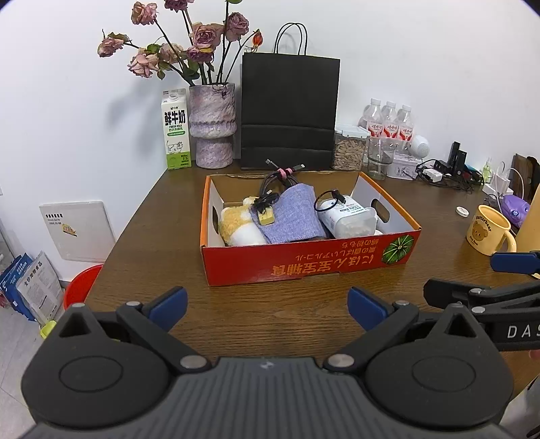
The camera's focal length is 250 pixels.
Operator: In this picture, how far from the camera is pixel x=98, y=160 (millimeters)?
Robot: 757
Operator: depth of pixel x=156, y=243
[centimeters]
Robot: 41.4
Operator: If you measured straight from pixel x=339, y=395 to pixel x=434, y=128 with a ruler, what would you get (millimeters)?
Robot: 992
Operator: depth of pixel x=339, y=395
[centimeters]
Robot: 4.6
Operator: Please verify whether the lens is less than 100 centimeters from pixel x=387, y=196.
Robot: yes
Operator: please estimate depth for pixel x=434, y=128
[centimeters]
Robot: 73.3
